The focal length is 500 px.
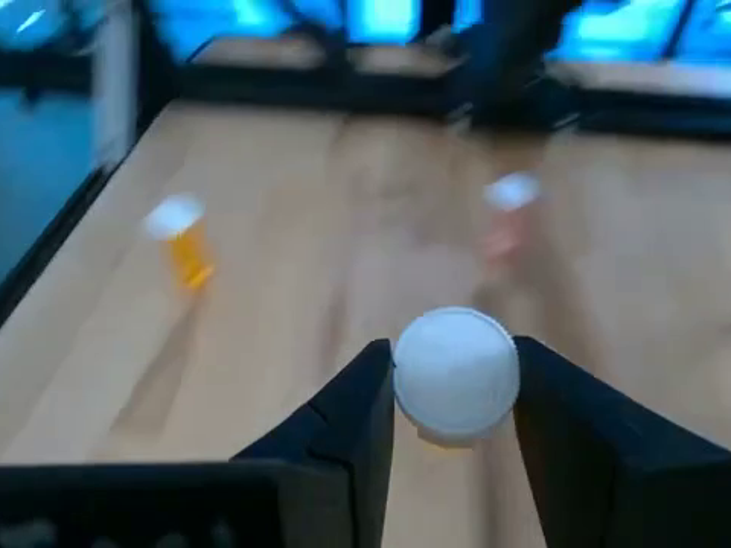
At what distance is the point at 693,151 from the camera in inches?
18.88

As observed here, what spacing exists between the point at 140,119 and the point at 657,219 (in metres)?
0.505

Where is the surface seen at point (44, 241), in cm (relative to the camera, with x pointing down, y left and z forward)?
(-2.5, 24.7, 40.3)

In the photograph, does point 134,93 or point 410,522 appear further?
point 134,93

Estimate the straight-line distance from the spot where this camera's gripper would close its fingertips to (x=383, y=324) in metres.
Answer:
0.238

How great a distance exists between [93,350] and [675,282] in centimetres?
42.1

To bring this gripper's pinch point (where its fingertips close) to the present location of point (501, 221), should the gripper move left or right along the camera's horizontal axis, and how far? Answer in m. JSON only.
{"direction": "right", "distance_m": 0.081}

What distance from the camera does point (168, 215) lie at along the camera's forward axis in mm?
331

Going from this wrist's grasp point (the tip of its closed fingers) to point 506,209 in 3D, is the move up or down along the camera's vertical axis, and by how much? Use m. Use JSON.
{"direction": "up", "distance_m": 0.065}

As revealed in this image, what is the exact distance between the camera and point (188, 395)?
312mm

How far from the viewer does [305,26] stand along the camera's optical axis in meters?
0.473

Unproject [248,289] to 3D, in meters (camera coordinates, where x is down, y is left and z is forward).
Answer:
(0.012, 0.084, 0.369)

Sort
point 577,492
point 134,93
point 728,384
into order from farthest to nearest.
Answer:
point 134,93, point 728,384, point 577,492

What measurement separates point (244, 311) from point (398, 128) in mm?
263

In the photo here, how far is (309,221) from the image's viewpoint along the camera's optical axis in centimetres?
41.8

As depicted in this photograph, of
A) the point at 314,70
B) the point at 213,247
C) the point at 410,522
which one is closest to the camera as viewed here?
the point at 410,522

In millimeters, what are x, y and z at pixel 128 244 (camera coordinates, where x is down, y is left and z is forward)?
(-23, 183, 401)

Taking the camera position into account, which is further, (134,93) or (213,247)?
(134,93)

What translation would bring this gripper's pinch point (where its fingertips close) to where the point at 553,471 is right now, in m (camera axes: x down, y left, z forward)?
(0.013, -0.010, -0.032)

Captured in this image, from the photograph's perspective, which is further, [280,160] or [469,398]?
[280,160]

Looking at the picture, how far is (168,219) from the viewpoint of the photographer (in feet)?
1.082

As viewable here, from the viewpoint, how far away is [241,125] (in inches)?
20.31

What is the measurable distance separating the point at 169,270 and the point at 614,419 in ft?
1.195

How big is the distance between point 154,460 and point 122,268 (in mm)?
158

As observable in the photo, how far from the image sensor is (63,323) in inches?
13.78

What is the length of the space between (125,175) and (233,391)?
0.833ft

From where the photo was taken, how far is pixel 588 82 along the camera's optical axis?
570 mm
